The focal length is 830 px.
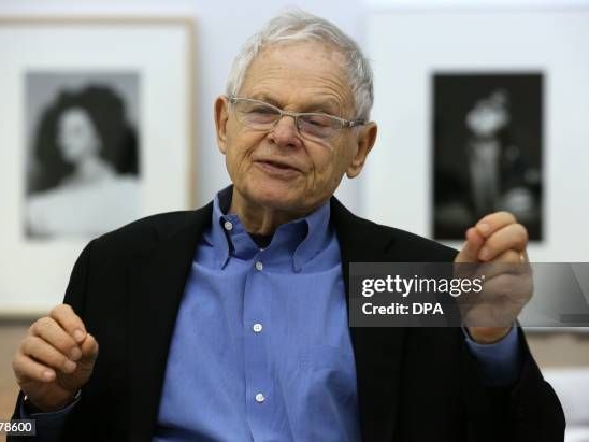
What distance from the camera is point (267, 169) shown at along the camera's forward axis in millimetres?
1421

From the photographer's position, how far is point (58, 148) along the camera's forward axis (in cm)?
379

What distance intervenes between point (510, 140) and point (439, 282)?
102 inches

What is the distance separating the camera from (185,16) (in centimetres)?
376

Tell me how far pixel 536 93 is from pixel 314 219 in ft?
8.27

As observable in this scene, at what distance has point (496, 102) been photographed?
12.1 ft

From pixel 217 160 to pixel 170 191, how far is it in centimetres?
26

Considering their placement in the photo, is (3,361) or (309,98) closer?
(309,98)

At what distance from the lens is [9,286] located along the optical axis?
3.82m

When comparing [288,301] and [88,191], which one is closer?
[288,301]

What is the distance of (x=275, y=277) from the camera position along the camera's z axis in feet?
4.63

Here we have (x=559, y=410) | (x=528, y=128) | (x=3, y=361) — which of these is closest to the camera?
(x=559, y=410)

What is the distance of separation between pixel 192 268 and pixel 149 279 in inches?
3.2

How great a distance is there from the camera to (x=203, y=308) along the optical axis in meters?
1.40

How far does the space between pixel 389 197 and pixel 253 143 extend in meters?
2.34

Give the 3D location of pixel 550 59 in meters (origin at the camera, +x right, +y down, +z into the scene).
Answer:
(1.15, -0.72, 3.70)

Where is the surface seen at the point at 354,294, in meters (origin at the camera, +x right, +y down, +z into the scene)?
(0.10, 0.12, 1.38)

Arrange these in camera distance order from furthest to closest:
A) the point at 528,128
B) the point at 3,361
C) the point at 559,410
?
the point at 528,128, the point at 3,361, the point at 559,410

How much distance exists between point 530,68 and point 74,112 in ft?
6.78

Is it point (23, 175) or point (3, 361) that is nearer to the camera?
point (3, 361)

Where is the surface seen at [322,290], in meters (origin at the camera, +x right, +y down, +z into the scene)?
(0.05, 0.12, 1.41)

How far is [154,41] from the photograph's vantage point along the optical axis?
3758mm

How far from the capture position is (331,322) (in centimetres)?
139
